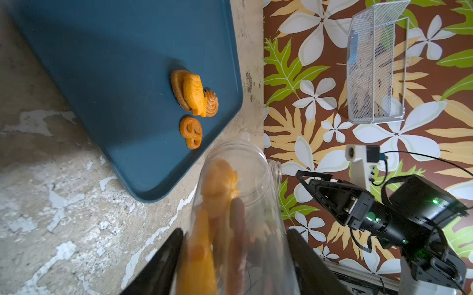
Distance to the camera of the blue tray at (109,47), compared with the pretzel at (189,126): closer.
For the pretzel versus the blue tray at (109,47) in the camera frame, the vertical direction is down.
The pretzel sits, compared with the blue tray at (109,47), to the right in the photo.
